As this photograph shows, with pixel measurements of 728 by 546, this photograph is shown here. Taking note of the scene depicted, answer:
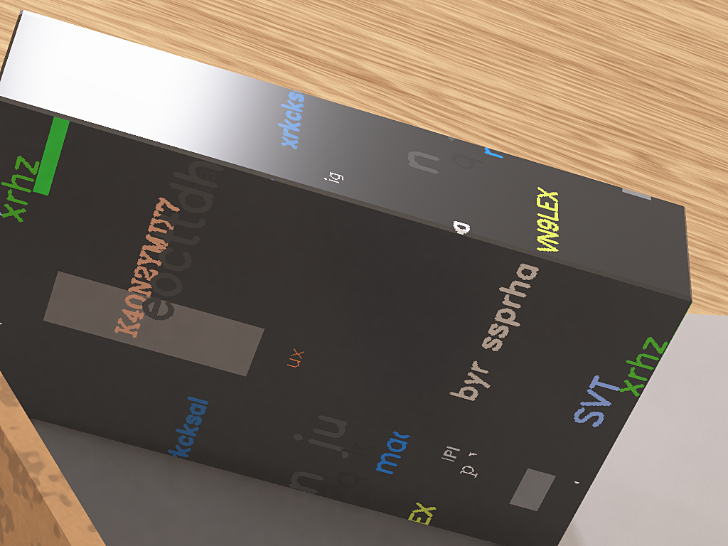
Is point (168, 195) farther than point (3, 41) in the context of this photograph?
No

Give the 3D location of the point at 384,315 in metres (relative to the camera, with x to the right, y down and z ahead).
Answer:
(0.005, 0.010, 0.556)

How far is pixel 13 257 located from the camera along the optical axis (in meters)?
0.552

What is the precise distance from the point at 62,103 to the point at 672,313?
15.6 centimetres

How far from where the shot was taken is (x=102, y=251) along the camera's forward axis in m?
0.549

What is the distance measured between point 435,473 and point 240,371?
6.0cm

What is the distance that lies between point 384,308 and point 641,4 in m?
1.841

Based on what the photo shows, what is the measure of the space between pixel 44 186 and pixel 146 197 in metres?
0.024

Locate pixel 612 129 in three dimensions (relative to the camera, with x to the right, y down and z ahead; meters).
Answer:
(0.239, -0.138, 2.158)

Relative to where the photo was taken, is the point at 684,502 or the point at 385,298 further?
the point at 684,502

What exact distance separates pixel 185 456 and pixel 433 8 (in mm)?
1660

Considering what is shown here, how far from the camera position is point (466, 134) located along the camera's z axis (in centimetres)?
207.7

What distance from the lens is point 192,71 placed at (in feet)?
1.811

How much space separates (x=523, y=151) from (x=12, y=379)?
5.027ft

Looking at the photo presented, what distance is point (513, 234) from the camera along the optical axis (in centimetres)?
54.4

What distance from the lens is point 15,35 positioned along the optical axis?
0.541m

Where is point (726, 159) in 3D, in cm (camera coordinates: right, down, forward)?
(35.3, -11.0, 218.2)

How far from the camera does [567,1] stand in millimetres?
2308

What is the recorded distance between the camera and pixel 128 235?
54.5 centimetres

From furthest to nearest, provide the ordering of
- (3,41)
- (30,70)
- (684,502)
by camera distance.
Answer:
(3,41)
(684,502)
(30,70)

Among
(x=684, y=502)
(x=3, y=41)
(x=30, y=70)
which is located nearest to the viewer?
(x=30, y=70)

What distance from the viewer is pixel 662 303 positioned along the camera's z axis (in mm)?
548

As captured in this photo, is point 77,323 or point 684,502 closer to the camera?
point 77,323
